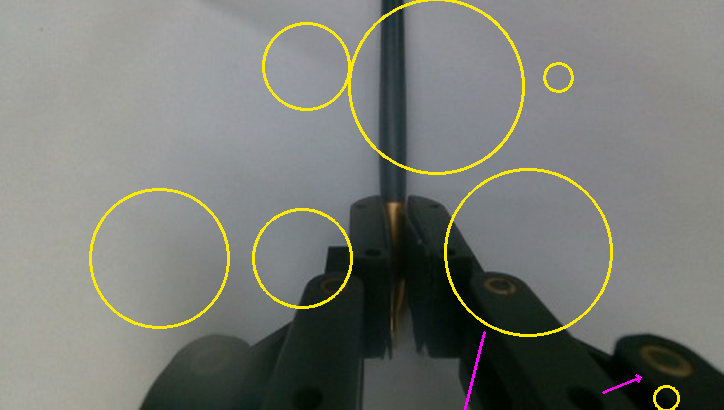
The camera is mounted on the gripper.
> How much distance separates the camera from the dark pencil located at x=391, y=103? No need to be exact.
roughly 11 centimeters
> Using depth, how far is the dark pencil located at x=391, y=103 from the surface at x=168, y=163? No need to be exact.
roughly 7 centimeters
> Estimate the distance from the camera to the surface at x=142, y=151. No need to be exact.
roughly 12 centimeters
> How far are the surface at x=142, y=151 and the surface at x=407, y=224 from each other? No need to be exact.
roughly 9 centimeters
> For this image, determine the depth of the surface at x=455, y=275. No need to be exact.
roughly 7 centimeters
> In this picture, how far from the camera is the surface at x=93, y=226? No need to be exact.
roughly 12 centimeters
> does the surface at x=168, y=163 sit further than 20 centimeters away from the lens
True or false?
false
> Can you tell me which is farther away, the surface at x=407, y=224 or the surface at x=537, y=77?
the surface at x=537, y=77
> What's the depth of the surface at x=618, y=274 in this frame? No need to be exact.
roughly 11 centimeters
